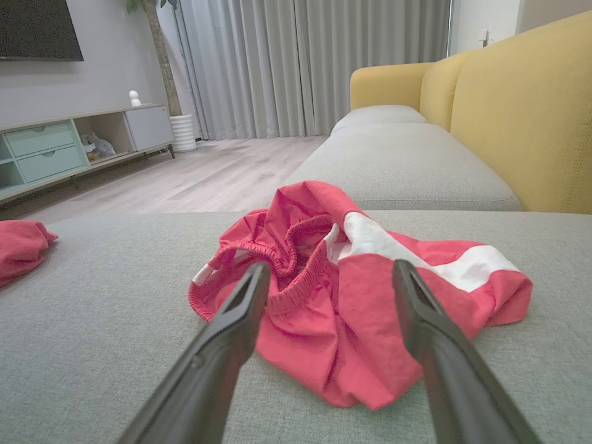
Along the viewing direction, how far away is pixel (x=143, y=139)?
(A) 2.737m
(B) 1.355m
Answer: A
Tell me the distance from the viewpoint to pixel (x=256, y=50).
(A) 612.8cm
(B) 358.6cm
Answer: B
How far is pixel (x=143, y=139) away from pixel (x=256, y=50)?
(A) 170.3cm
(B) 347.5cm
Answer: A
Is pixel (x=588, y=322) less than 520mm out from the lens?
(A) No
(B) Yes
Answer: B
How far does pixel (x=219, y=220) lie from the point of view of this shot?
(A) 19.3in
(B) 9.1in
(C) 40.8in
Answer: A
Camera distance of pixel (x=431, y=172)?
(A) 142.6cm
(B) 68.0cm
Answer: B
